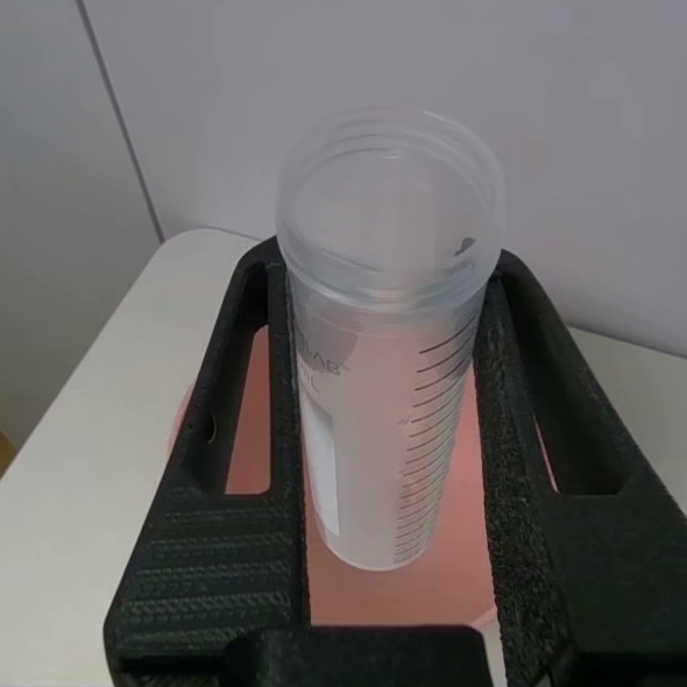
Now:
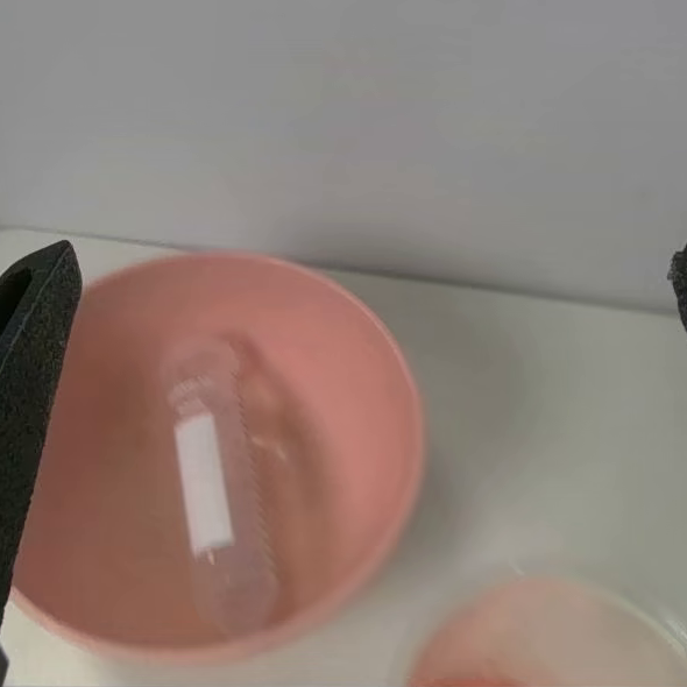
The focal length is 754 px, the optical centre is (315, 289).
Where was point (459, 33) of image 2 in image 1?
[651, 118]
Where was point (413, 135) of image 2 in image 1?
[591, 200]
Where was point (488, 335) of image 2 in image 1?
[638, 390]
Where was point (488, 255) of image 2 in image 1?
[649, 313]
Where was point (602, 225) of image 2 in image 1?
out of view
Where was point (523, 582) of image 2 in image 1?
hidden
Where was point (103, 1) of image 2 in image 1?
[316, 56]
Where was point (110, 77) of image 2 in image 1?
[312, 117]
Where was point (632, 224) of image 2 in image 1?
out of view
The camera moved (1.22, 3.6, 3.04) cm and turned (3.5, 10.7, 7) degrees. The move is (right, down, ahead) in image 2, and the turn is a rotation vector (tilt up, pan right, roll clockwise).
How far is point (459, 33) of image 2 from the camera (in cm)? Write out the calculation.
In image 1: (651, 118)
Lens distortion: small
Corrected for the turn = (651, 118) rotated by (-3.5, -10.7, -7) degrees = (472, 146)
Parallax in y = 146 - 33 = 113 px
Pixels from centre = 146 - 289 = -143 px
Depth = (focal length * move down - pixels from centre * move ahead) / parallax = (754 * 3.6 - (-143) * 3.04) / 113 = (2714.4 - (-434.72)) / 113 = 3149.12 / 113 = 27.9 cm
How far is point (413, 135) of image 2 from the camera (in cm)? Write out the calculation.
In image 1: (591, 200)
Lens distortion: small
Corrected for the turn = (591, 200) rotated by (-3.5, -10.7, -7) degrees = (430, 227)
Parallax in y = 227 - 135 = 92 px
Pixels from centre = 227 - 289 = -62 px
Depth = (focal length * move down - pixels from centre * move ahead) / parallax = (754 * 3.6 - (-62) * 3.04) / 92 = (2714.4 - (-188.48)) / 92 = 2902.88 / 92 = 31.6 cm
